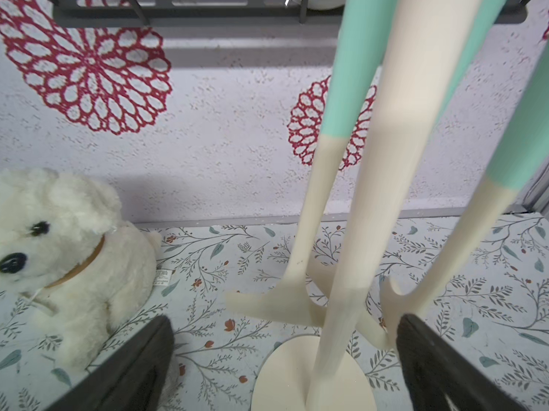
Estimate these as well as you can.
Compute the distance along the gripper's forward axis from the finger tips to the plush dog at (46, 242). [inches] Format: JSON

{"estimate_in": 4.8}

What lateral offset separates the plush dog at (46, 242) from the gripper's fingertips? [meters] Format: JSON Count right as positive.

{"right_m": -0.229}

